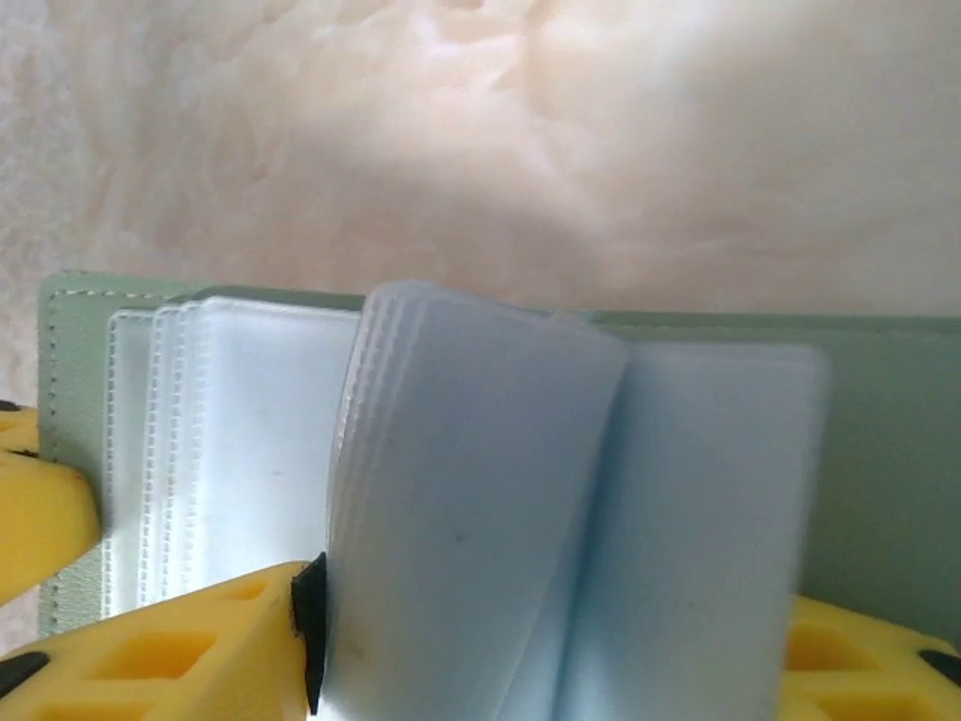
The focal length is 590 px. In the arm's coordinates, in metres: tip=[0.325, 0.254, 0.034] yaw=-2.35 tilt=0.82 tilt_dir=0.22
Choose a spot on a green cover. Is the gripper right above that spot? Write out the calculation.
Green cover: pixel (888, 449)
Spot straight below the gripper: (484, 590)
Error right in the image ~ 0.050 m
Error up in the image ~ 0.025 m
Image right, in the arm's axes = (cos(yaw), sin(yaw)) = (cos(-2.35), sin(-2.35)) = (-0.703, -0.711)
Image up, in the arm's axes = (-sin(yaw), cos(yaw)) = (0.711, -0.703)
Move = error right * image right + error up * image up = 0.050 * (-0.703, -0.711) + 0.025 * (0.711, -0.703) = (-0.017, -0.053) m
Goal = tip + move = (0.325, 0.254) + (-0.017, -0.053) = (0.308, 0.201) m
Distance to move = sqrt((-0.017)**2 + (-0.053)**2) = 0.056 m
Lined up (within 0.02 m)? 0.056 >= 0.02, so no
